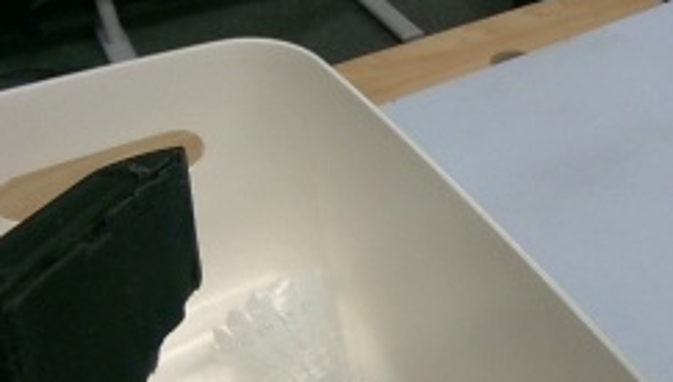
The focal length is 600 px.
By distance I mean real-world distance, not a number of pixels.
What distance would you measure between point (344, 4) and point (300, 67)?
179.4 centimetres

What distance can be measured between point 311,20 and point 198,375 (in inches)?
66.57

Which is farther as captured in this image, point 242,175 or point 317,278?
point 317,278

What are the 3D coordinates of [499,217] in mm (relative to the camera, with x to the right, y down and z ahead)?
(107, 17, 382)

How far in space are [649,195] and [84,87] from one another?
347 mm

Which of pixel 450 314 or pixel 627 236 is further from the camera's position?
pixel 627 236

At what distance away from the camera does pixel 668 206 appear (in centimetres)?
38.2

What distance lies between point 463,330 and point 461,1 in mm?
1921

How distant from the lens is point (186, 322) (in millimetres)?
334

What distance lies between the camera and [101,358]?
7.1 cm

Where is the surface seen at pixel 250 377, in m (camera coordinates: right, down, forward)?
(-0.040, 0.090, 0.305)

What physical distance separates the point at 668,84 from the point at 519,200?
21.9 centimetres

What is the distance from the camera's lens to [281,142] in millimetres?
292

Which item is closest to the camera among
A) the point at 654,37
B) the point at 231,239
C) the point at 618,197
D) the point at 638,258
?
the point at 231,239

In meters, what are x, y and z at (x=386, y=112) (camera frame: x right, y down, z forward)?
(0.040, -0.062, 0.471)

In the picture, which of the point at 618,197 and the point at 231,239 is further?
the point at 618,197

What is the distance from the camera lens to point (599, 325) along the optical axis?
320 mm

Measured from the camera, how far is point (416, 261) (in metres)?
0.234

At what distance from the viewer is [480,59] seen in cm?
55.9

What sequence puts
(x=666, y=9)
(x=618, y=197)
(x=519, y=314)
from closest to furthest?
(x=519, y=314), (x=618, y=197), (x=666, y=9)

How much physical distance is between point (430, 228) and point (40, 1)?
2.042 metres

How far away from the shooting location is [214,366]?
316 millimetres

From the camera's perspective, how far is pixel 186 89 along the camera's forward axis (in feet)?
0.884
